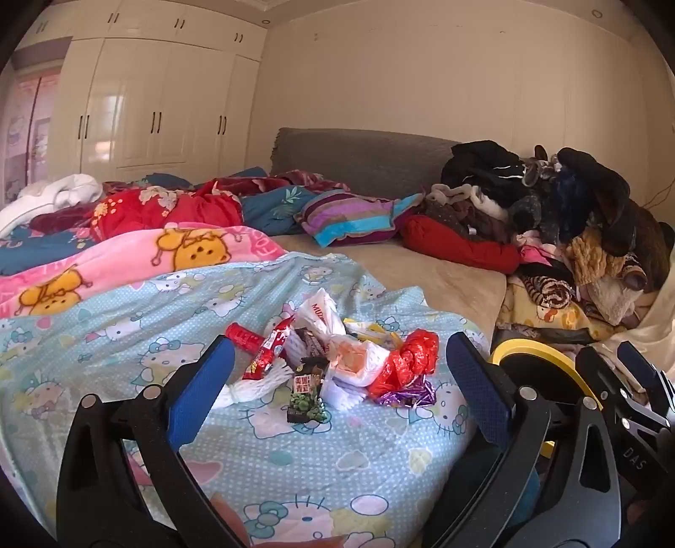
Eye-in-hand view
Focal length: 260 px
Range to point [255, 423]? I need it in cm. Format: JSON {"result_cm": 23.7}
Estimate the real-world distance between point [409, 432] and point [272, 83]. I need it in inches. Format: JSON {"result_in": 129.3}
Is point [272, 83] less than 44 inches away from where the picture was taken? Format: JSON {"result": false}
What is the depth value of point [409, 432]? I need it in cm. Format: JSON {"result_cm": 24.9}
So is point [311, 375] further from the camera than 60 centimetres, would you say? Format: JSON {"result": false}
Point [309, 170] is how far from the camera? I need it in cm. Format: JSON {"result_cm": 203.0}
